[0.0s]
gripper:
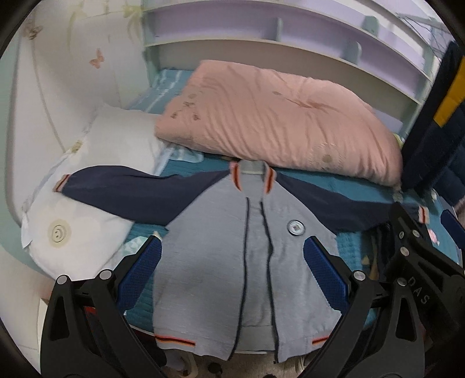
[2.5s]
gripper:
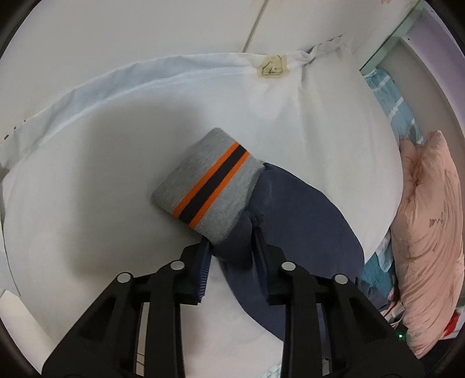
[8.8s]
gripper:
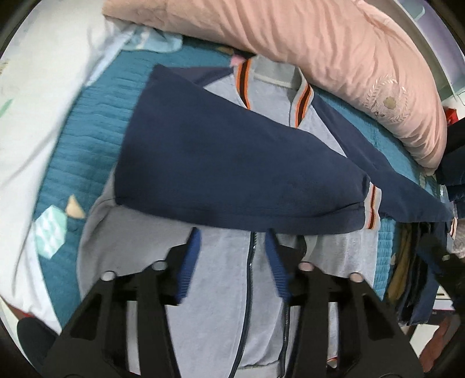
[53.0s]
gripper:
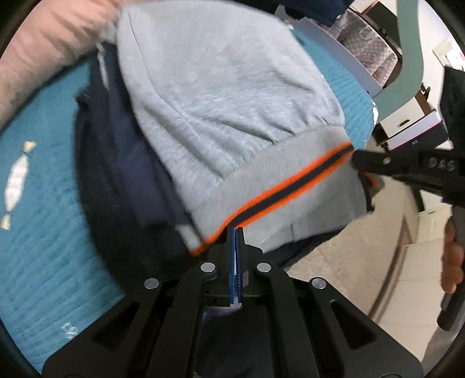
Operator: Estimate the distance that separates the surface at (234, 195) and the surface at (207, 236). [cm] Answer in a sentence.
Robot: The distance of the surface at (234, 195) from the surface at (207, 236) is about 3.0 cm.
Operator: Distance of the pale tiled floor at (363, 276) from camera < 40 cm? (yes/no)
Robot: no
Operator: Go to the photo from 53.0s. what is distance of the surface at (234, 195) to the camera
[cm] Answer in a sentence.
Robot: The depth of the surface at (234, 195) is 11.0 cm.
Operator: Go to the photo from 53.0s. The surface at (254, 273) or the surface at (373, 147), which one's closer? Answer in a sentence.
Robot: From the camera's viewpoint, the closer of the surface at (373, 147) and the surface at (254, 273) is the surface at (254, 273).
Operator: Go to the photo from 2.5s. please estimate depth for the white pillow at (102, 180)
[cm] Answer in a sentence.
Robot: From the lens, the white pillow at (102, 180) is about 11.4 cm away.
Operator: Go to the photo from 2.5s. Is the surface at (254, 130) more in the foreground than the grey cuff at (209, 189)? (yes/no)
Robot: no
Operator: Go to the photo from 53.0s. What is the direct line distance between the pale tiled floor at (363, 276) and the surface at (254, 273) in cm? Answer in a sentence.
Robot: Measured in 3D, the distance from the pale tiled floor at (363, 276) to the surface at (254, 273) is 111.2 cm.
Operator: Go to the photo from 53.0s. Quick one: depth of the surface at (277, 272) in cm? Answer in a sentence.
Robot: The surface at (277, 272) is at a depth of 6.6 cm.
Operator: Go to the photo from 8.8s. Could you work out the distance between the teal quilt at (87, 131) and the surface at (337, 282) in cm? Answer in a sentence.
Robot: The segment joining the teal quilt at (87, 131) and the surface at (337, 282) has a length of 30.9 cm.
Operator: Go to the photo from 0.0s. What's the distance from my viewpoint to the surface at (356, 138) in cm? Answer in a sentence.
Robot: The depth at the surface at (356, 138) is 44.8 cm.
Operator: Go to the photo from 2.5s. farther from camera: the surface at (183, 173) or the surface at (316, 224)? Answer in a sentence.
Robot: Looking at the surface at (183, 173) and the surface at (316, 224), the one further back is the surface at (316, 224).
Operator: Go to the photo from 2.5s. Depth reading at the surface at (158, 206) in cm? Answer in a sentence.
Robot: Judging by eye, the surface at (158, 206) is 12.8 cm from the camera.
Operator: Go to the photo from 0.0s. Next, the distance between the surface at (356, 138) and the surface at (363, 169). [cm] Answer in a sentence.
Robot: The surface at (356, 138) and the surface at (363, 169) sit about 11.2 cm from each other.
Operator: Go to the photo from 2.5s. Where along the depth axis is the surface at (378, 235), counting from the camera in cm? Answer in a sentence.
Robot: The image puts the surface at (378, 235) at a depth of 22.9 cm.
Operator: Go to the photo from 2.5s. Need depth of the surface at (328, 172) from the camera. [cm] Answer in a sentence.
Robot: The z-distance from the camera to the surface at (328, 172) is 19.8 cm.
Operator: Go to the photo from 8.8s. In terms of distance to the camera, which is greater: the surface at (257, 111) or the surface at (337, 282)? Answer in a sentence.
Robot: Of the surface at (257, 111) and the surface at (337, 282), the one farther from the camera is the surface at (257, 111).
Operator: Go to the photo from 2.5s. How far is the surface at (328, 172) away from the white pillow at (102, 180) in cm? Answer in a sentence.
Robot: From the surface at (328, 172) to the white pillow at (102, 180) it is 23.7 cm.
